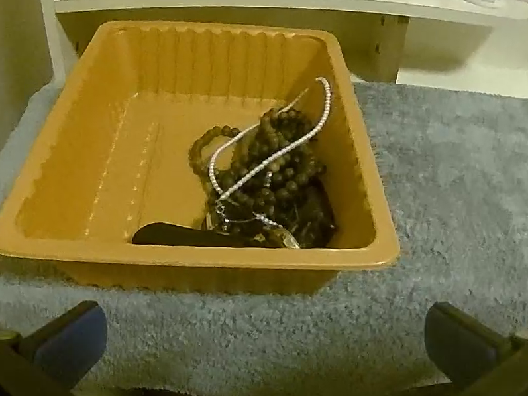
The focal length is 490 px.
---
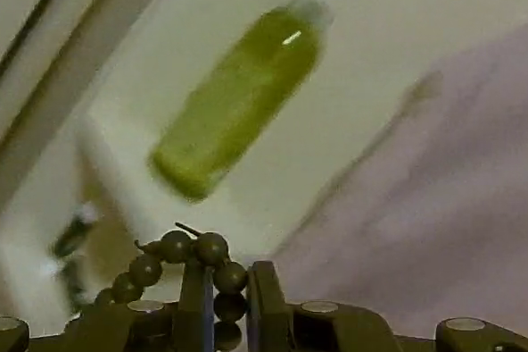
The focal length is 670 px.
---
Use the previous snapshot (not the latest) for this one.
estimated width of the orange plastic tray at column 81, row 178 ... 0.22 m
